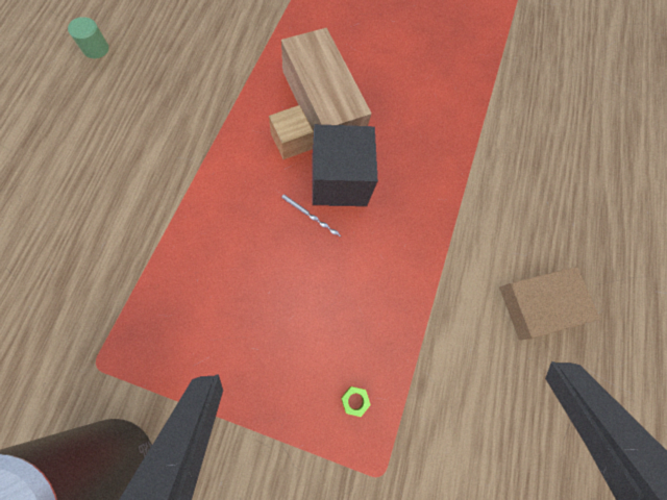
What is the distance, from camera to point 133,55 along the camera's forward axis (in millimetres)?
371

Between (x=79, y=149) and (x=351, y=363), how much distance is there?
0.30 meters

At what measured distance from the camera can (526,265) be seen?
13.51 inches

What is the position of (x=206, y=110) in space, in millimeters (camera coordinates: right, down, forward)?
(-121, -133, 360)

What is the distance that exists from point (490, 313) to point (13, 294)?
0.39m

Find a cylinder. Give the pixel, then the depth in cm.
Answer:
(88, 38), 34.3 cm

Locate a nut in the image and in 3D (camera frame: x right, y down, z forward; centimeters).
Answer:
(364, 402), at (2.3, 11.6, 28.7)

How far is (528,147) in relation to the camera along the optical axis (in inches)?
14.99

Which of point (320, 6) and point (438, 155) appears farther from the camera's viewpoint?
point (320, 6)

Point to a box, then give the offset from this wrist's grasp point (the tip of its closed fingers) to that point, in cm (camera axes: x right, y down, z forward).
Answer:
(548, 303), offset (16.6, 1.3, 21.7)

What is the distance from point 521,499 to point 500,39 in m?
0.45

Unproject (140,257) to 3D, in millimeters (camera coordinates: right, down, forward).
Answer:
(-162, 7, 314)

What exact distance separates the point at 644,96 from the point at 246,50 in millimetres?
434

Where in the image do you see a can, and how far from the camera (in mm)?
(75, 463), 188 mm

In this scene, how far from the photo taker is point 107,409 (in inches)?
11.00

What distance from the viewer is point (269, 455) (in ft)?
0.92

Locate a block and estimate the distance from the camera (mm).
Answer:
(291, 131), 327 mm

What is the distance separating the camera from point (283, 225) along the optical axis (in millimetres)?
333

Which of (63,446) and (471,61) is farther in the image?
(471,61)

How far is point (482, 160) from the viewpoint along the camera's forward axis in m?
0.37

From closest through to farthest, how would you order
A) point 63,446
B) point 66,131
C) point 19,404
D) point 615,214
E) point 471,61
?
point 63,446
point 19,404
point 66,131
point 615,214
point 471,61

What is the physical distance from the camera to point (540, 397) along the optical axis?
0.31m
